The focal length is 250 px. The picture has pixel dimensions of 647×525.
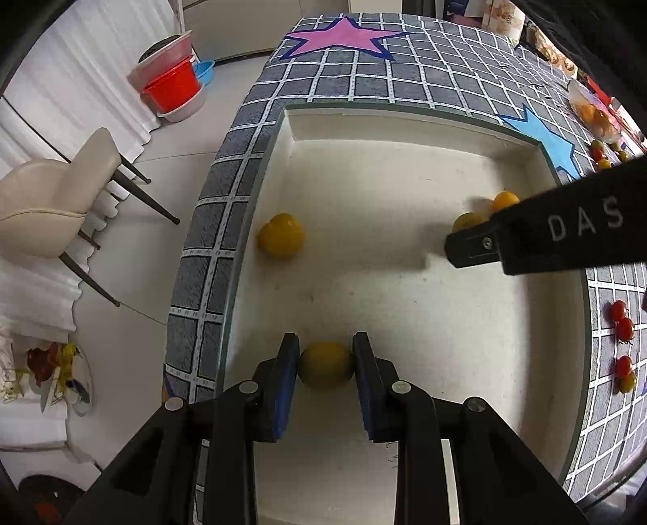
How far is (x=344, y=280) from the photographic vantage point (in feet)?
0.47

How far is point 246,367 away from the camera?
0.425 feet

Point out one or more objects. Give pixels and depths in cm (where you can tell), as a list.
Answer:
- dull yellow fruit (326, 364): 10.6 cm
- red tomatoes (621, 323)

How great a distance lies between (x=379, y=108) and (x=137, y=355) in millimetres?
1055

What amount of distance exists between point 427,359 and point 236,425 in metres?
0.10

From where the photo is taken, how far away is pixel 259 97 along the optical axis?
0.21 meters

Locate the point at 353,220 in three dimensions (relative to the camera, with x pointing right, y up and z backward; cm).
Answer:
(1.7, 3.4, -15.3)

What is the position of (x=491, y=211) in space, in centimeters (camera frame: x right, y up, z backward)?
(11.5, 4.5, -14.3)

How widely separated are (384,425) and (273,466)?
0.317ft

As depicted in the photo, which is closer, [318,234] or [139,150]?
[318,234]

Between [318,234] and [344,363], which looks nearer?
[344,363]

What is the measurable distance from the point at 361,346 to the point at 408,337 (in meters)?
0.04

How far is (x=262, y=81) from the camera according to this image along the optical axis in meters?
0.22

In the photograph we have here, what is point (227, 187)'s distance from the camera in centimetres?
17.5

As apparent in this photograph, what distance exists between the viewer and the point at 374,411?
0.07 metres

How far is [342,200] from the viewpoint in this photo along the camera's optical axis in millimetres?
158

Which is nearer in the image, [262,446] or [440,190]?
[262,446]

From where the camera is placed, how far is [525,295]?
126 mm
